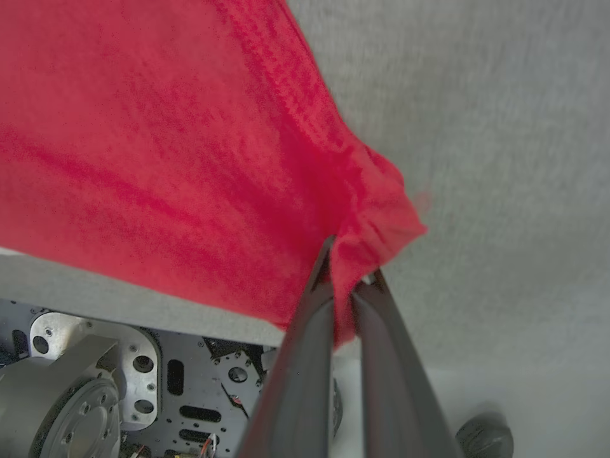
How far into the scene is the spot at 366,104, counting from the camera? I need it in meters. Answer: Around 0.117 m.
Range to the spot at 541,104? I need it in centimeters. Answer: Around 10.9 cm.
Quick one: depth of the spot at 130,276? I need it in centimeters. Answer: Around 15.2 cm.
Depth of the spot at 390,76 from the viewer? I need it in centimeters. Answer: Around 11.3 cm.
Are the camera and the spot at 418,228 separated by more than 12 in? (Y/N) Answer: N.
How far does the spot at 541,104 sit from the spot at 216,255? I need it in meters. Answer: Around 0.147 m.
